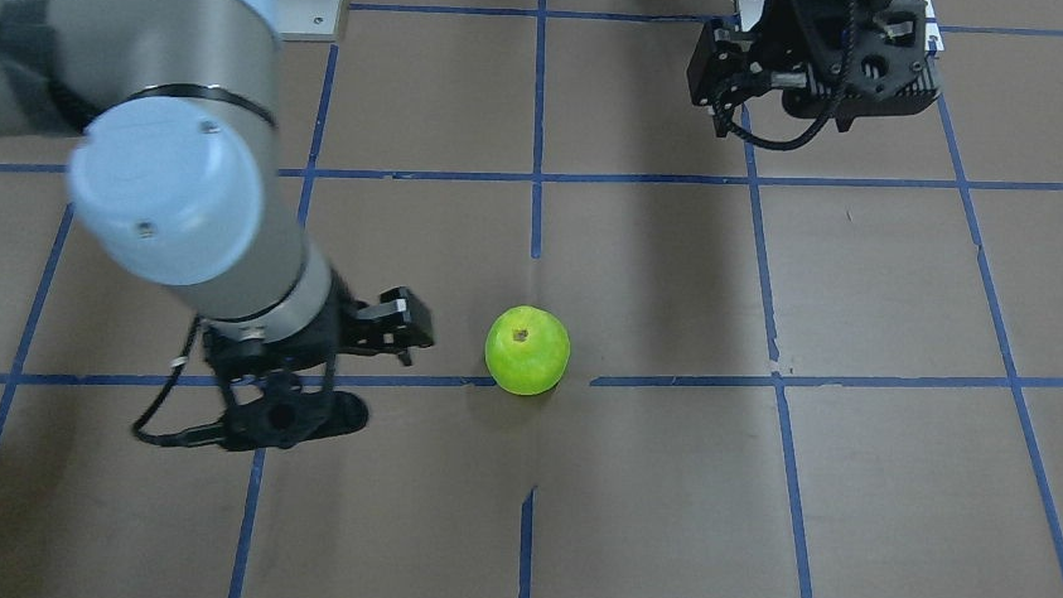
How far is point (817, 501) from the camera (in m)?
0.805
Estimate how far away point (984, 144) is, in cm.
102.7
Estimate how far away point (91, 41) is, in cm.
43.8
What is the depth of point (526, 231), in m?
0.936
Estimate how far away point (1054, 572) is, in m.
0.786
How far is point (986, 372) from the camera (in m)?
0.875
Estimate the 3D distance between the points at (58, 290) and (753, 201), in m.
0.720
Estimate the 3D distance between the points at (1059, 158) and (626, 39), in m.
0.528
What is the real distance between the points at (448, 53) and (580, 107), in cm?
17.4
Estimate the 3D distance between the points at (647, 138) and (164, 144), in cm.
66.0
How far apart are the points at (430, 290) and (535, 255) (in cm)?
11.3
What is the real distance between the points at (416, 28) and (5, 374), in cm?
56.8
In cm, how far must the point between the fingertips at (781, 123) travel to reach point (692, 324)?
29.3
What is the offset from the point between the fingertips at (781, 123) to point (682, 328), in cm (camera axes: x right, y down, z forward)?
-5.3, 17.4, 23.3
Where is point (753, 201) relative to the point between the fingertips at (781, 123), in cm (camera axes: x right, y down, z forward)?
3.3, 4.1, 31.7
